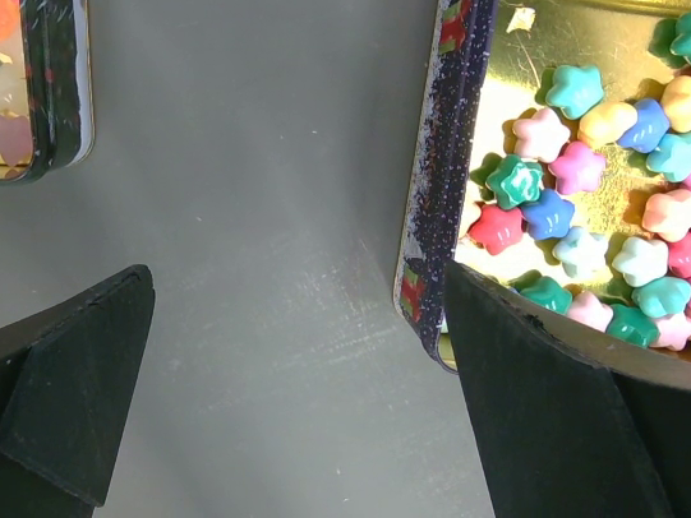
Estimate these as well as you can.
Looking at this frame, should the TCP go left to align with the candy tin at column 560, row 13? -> No.
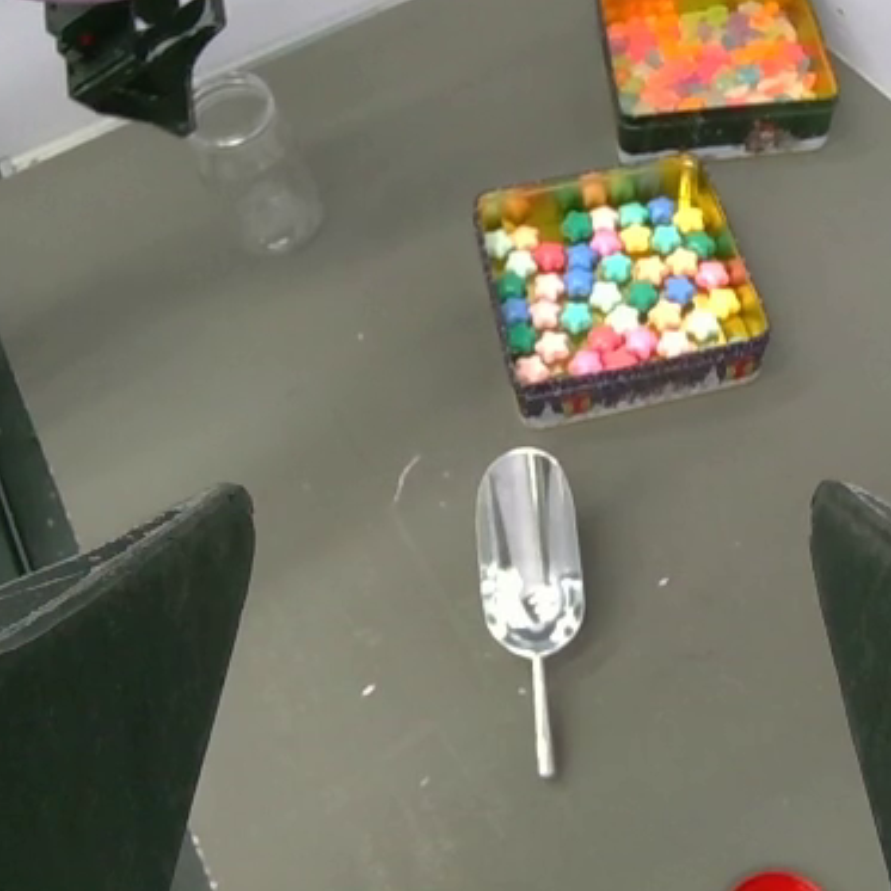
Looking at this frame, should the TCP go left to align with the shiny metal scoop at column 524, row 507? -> Yes.
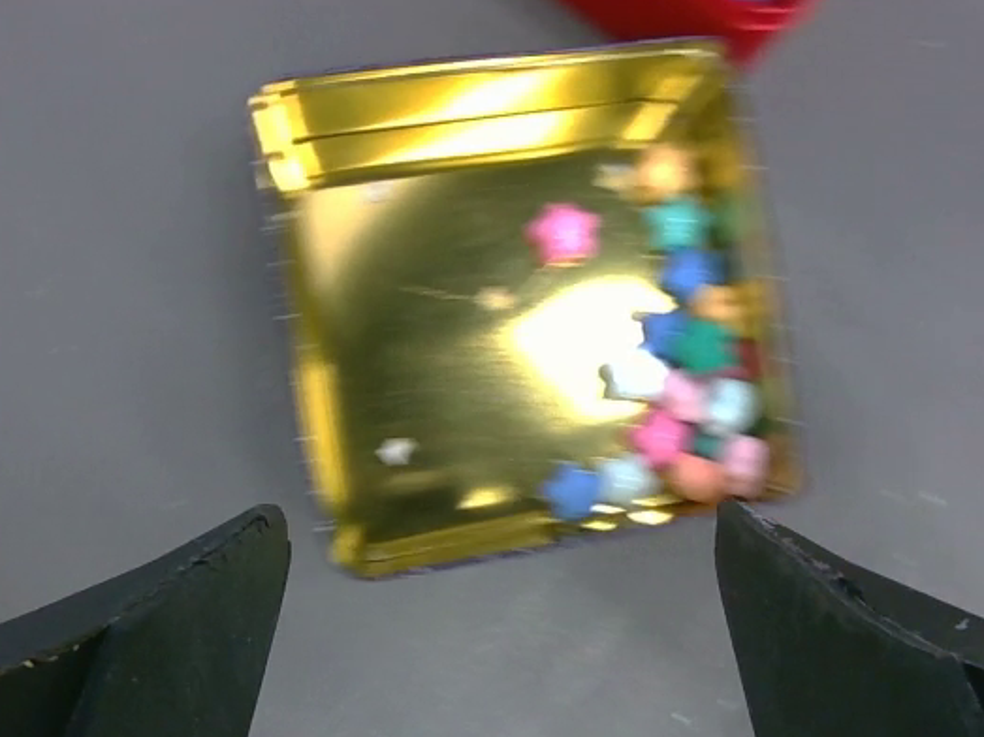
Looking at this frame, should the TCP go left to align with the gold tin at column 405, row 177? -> Yes.
